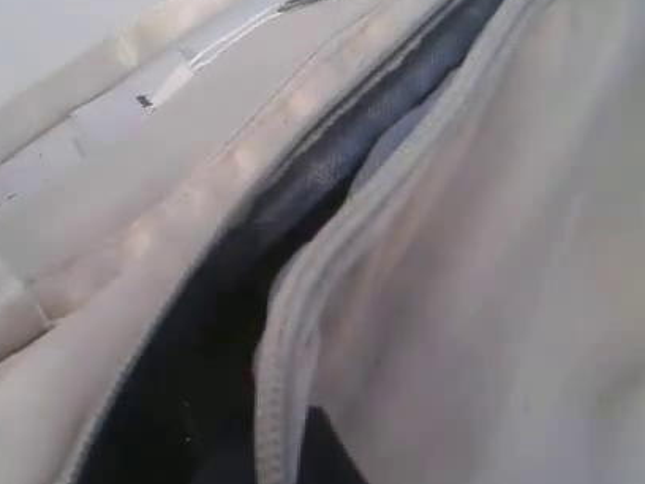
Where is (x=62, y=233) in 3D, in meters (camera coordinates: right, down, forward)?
(-0.103, -0.003, 0.301)

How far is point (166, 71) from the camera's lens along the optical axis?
0.364 metres

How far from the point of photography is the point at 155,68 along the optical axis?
0.365m

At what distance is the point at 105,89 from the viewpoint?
358 mm

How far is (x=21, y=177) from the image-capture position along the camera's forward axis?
1.069ft

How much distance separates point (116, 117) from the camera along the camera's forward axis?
0.347 m

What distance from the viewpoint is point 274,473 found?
9.4 centimetres

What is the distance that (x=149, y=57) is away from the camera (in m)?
0.370

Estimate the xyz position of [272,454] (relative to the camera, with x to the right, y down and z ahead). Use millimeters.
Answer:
(-6, 27, 99)

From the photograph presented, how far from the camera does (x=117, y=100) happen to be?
354 mm

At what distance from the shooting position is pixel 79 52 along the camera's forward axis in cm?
36.2
